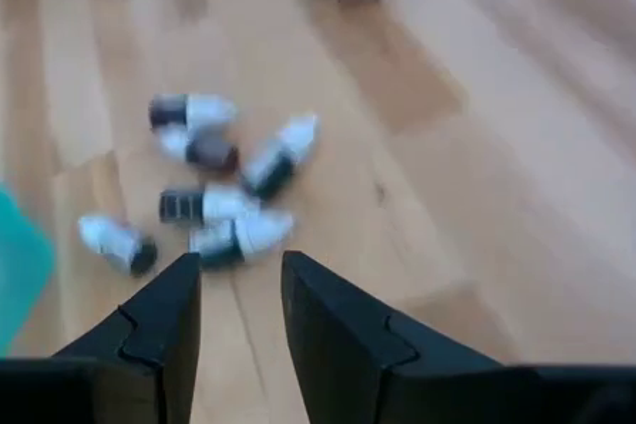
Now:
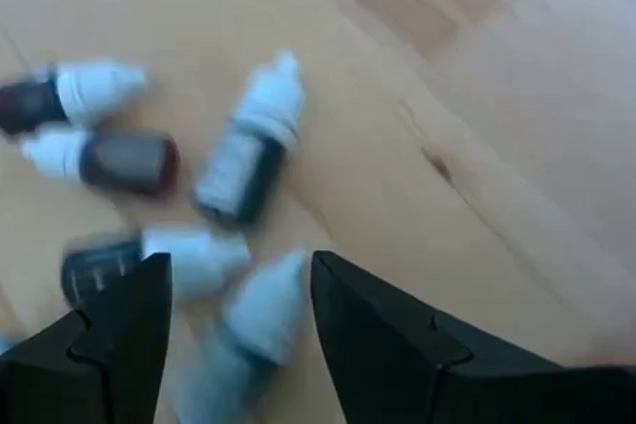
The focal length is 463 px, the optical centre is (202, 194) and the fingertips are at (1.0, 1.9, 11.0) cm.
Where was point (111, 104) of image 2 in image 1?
[212, 122]
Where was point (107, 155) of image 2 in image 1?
[201, 146]
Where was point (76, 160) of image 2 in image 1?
[185, 147]
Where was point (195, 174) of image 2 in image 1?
[244, 166]
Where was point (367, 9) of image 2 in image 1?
[366, 100]
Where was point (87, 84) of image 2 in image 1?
[203, 108]
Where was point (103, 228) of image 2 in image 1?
[187, 183]
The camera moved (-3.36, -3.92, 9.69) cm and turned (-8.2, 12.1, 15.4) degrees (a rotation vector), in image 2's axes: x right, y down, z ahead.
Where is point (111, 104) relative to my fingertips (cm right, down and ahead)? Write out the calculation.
Match in image 1: (212, 122)
Lens distortion: small
Without the rotation = (212, 122) rotated by (8.2, -12.1, -15.4) degrees = (83, 64)
Parallax in y = 64 - 104 = -40 px
Pixels from centre = 64 - 194 = -130 px
Depth = (focal length * move down - pixels from centre * move ahead) / parallax = (463 * (-3.92) - (-130) * 9.69) / (-40) = (-1814.96 - (-1259.7)) / (-40) = -555.26 / (-40) = 13.9 cm
Right of the camera = (x - centre x) * depth / focal length = (111 - 202) * 13.9 / 463 = -2.7 cm
Down from the camera = (y - centre y) * depth / focal length = (104 - 194) * 13.9 / 463 = -2.7 cm
Offset = (right, down, depth) - fingertips = (-2.7, -2.7, 13.9) - (1.0, 1.9, 11.0) = (-3.7, -4.6, 2.9) cm
Would the fingertips close on that exact spot? no
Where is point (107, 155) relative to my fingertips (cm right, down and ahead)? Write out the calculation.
Match in image 1: (201, 146)
Lens distortion: small
Without the rotation = (201, 146) rotated by (8.2, -12.1, -15.4) degrees = (79, 92)
Parallax in y = 92 - 155 = -63 px
Pixels from centre = 92 - 194 = -102 px
Depth = (focal length * move down - pixels from centre * move ahead) / parallax = (463 * (-3.92) - (-102) * 9.69) / (-63) = (-1814.96 - (-988.38)) / (-63) = -826.58 / (-63) = 13.1 cm
Right of the camera = (x - centre x) * depth / focal length = (107 - 202) * 13.1 / 463 = -2.7 cm
Down from the camera = (y - centre y) * depth / focal length = (155 - 194) * 13.1 / 463 = -1.1 cm
Offset = (right, down, depth) - fingertips = (-2.7, -1.1, 13.1) - (1.0, 1.9, 11.0) = (-3.7, -3.0, 2.1) cm
Would the fingertips close on that exact spot? no
